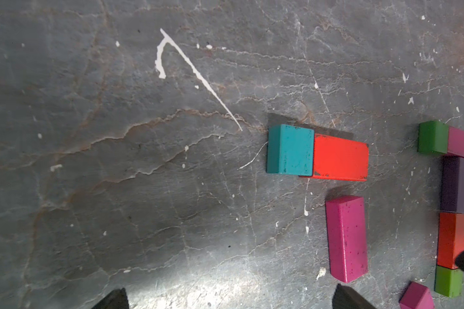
Estimate how far the magenta block at [459, 143] sits to the left or right of the gripper tips. Report lengths in centimetres. It's 26.3 centimetres to the right.
Tell me how much farther the gripper must advance to line up with the magenta block at [459, 143]. Report lengths in centimetres. Still 17.7 centimetres.
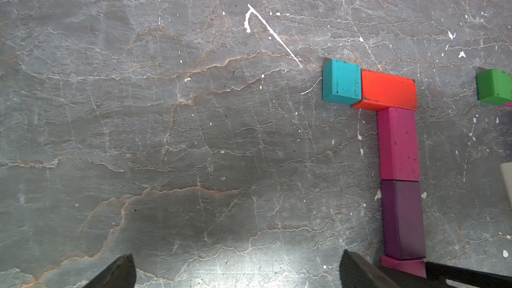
Estimate how far the purple block at [403, 220] sits to the left or right of the gripper tips. Report lengths in centimetres. It's 13.9 centimetres to the right.
Tell me how much farther the gripper must advance to line up with the purple block at [403, 220]. Report lengths in centimetres. Still 7.2 centimetres.
